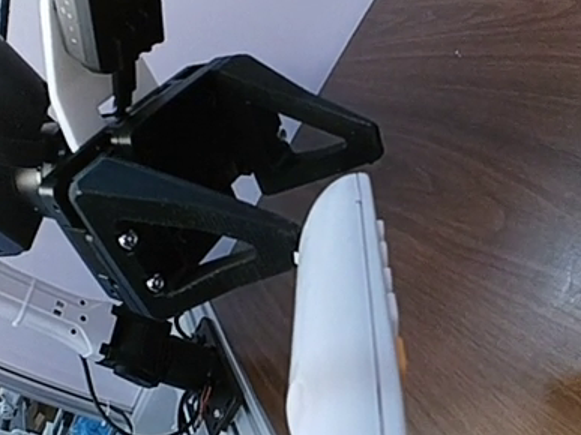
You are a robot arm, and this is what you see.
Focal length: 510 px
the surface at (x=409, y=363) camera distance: 356 mm
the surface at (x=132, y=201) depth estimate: 157 mm
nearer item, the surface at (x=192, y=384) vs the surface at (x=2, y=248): the surface at (x=2, y=248)
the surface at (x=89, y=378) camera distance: 561 mm
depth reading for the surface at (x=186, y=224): 156 mm
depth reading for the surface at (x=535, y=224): 311 mm
